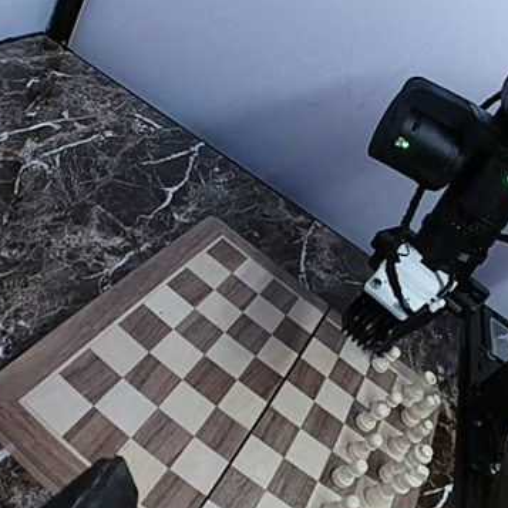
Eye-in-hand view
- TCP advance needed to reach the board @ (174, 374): 18.4 cm.
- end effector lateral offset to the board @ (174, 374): Left: 9.4 cm.
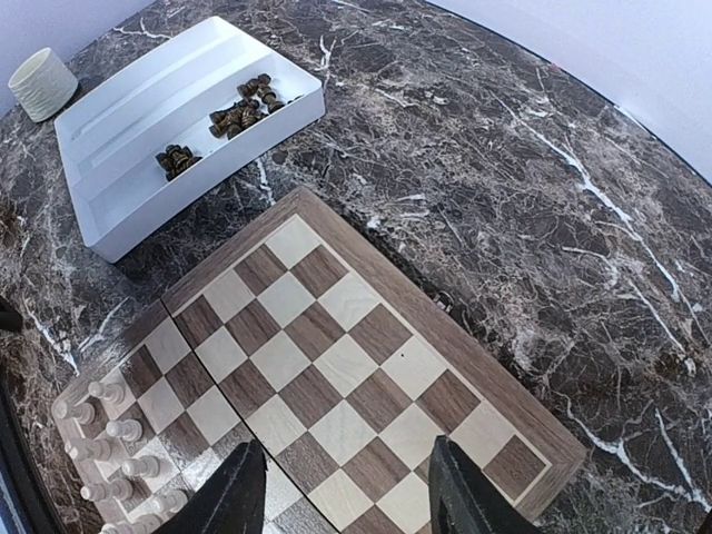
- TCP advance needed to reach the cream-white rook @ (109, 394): 10.0 cm.
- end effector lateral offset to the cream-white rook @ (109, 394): Left: 16.7 cm.
